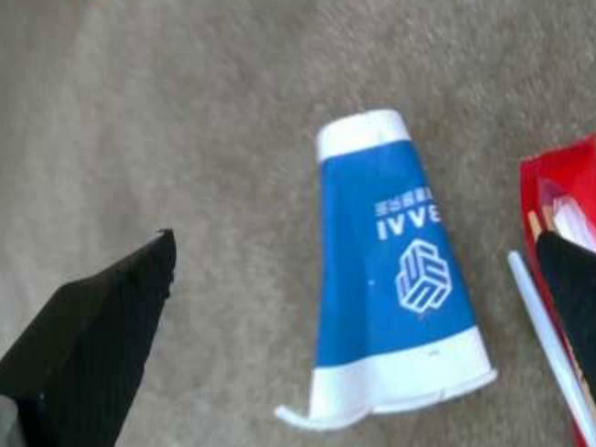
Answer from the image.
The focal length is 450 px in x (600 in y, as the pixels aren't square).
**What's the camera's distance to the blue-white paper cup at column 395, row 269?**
~197 mm.

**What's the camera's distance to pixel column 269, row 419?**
~280 mm.

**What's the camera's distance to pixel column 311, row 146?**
~264 mm.

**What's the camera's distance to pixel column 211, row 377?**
~319 mm.

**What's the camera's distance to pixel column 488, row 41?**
~197 mm.

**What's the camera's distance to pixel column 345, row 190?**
~206 mm.

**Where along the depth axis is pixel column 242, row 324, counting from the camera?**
~299 mm.

